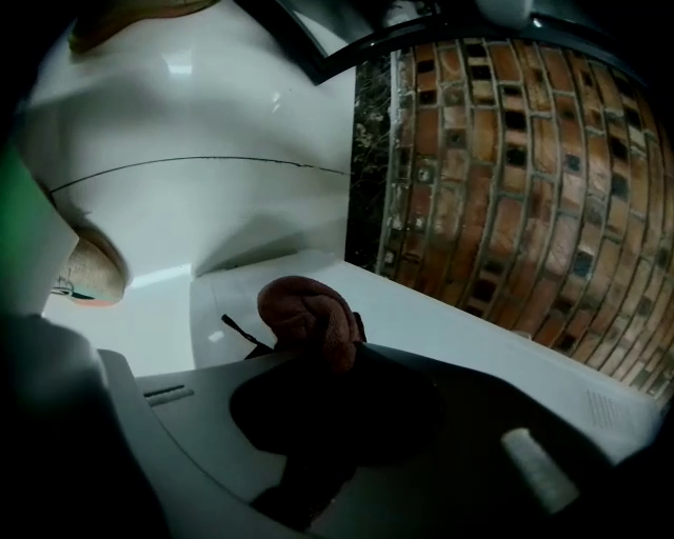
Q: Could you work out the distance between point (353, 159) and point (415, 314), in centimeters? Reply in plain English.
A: Point (415, 314) lies at a distance from point (353, 159) of about 40.2 cm.
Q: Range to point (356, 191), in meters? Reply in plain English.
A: The z-distance from the camera to point (356, 191) is 0.406 m.
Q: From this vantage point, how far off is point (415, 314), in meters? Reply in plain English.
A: The depth of point (415, 314) is 0.181 m.
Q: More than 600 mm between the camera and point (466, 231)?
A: no
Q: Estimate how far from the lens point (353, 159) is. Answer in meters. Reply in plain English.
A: The distance from the camera to point (353, 159) is 0.382 m.
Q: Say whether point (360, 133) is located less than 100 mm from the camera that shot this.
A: no
